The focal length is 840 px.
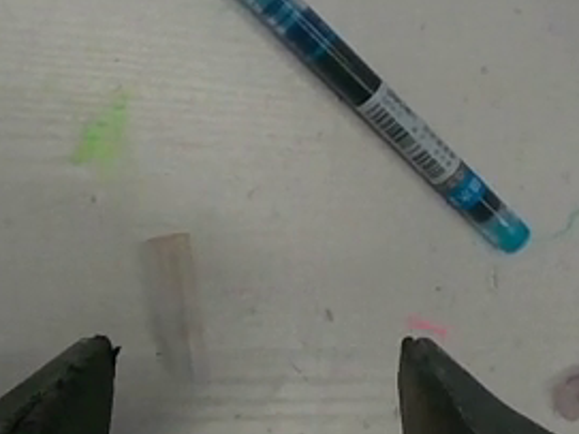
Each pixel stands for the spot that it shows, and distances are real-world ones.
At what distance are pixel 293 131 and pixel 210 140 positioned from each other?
21 mm

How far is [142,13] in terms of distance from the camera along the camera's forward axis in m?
0.191

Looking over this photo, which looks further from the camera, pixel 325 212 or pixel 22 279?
pixel 325 212

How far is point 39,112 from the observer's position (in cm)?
18.3

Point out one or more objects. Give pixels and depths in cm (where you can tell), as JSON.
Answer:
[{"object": "blue pen", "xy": [315, 60], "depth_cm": 20.1}, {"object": "loose clear pen cap", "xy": [169, 302]}]

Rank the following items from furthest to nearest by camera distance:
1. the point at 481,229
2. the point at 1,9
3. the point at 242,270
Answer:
the point at 481,229, the point at 242,270, the point at 1,9

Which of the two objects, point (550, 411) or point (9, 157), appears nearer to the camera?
point (9, 157)

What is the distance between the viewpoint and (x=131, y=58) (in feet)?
0.624

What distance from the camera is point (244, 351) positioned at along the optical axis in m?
0.200

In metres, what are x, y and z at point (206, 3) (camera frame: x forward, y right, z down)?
(0.197, -0.020, -0.050)

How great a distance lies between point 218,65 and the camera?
0.649ft

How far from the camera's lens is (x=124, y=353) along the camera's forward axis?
0.621ft

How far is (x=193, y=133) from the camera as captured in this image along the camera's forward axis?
0.196m

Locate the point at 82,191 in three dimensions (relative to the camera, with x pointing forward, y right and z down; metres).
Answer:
(0.186, -0.046, -0.006)

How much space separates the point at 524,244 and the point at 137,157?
0.360ft

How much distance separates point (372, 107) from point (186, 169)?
0.158 feet

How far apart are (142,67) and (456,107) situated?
8.4 cm

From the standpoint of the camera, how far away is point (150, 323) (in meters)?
0.192
